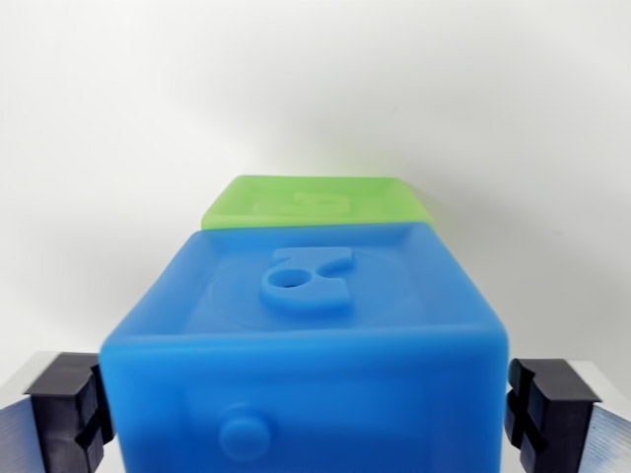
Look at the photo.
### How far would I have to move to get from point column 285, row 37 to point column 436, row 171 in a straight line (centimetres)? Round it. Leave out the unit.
7

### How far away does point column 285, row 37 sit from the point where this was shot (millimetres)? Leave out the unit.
164

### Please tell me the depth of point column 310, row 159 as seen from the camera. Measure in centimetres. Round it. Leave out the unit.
18

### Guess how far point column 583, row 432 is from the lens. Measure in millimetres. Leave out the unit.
92

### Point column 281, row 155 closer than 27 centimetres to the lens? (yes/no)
yes

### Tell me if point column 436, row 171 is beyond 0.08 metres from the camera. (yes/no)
yes

